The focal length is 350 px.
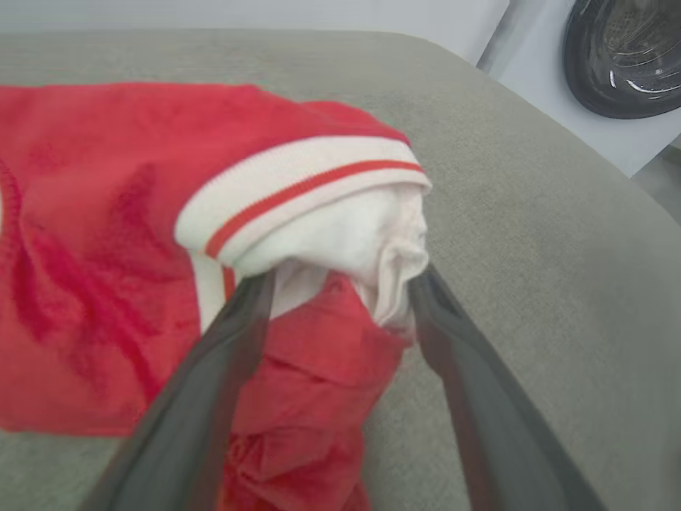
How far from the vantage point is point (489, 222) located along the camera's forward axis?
236mm

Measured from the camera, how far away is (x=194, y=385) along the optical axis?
0.066m

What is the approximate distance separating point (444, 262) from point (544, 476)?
154 millimetres

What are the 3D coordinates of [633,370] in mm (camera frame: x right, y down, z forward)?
(186, 74, 207)

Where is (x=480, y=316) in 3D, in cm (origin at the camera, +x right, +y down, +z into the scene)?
(7.7, 3.4, 18.7)

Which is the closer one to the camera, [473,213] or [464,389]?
[464,389]

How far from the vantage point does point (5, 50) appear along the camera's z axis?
232 millimetres

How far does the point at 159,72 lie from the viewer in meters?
0.250

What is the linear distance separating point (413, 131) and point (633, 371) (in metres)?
0.229

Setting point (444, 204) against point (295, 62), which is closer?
point (444, 204)

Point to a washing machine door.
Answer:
(657,50)

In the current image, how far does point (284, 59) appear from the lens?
31.7 centimetres

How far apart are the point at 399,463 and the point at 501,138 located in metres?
0.309

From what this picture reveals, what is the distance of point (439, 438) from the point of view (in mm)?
146

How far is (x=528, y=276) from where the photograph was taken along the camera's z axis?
0.220 metres

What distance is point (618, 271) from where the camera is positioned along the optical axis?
0.849 feet

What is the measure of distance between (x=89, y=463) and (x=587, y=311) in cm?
26.9

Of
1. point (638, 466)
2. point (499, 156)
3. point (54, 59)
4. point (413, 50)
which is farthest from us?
point (413, 50)
